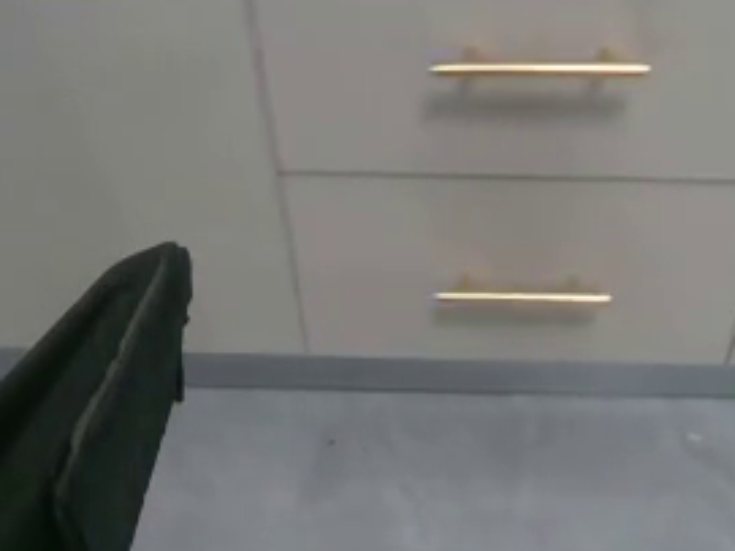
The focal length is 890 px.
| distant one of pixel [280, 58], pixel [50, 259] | Pixel [50, 259]. |
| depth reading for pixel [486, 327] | 796 mm. |
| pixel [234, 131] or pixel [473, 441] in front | Pixel [234, 131]. |
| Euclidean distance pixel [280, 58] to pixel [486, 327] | 303 mm. |
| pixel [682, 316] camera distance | 761 mm. |
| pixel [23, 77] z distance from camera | 691 mm. |
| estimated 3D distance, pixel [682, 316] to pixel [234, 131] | 411 mm. |
